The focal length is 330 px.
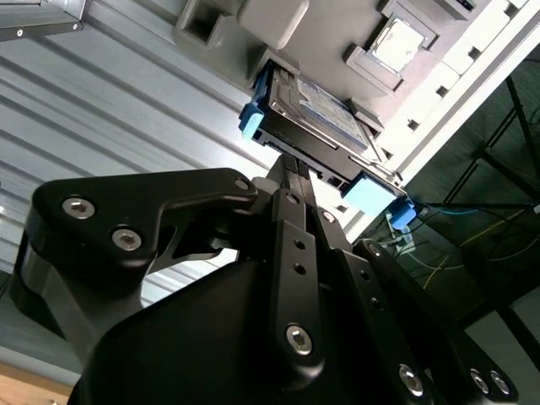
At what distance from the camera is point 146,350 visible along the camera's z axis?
5.7 centimetres

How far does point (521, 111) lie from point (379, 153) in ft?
3.36

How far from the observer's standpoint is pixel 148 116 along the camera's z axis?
345 millimetres

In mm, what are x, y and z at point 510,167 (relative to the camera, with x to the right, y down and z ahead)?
(893, -124, 1223)

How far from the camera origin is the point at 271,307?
2.76 inches

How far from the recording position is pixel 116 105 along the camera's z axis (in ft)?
1.12

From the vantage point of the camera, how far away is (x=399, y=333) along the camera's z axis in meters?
0.08

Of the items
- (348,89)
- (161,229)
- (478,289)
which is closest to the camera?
(161,229)

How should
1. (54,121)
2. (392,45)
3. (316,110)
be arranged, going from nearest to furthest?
(316,110)
(392,45)
(54,121)

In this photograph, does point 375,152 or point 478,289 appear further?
point 478,289

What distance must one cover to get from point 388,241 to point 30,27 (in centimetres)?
140.3

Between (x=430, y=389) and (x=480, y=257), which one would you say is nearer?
(x=430, y=389)

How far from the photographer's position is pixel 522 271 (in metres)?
1.45

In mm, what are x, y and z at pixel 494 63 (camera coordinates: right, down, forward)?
(210, -128, 307)

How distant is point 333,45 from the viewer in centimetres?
29.8

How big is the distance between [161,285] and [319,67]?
1.164 feet

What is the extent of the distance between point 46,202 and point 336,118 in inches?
8.23

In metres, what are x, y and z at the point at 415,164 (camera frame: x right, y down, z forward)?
(0.159, -0.039, 0.362)

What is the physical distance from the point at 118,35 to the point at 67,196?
0.29 meters

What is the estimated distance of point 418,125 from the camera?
13.37 inches

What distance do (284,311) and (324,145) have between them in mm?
135

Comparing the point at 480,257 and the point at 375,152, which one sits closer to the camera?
the point at 375,152

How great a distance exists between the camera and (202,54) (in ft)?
1.01
